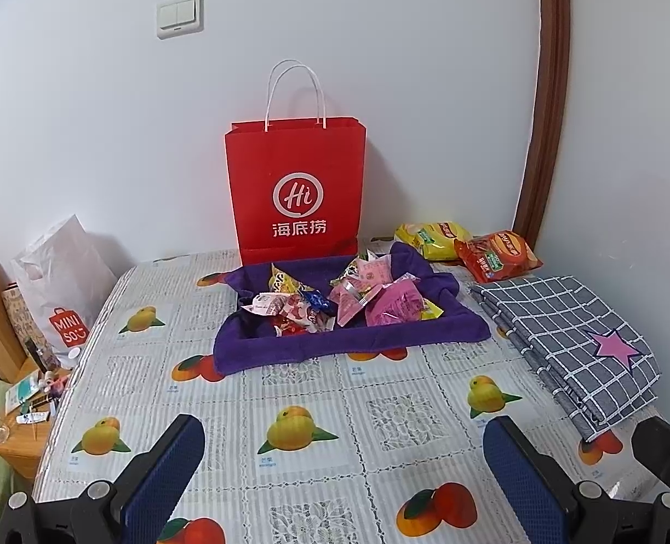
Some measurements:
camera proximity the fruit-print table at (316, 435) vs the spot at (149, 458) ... the spot at (149, 458)
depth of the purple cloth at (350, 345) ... 43.9cm
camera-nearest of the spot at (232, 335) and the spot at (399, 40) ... the spot at (232, 335)
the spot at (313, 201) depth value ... 57.9cm
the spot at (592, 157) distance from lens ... 56.0cm
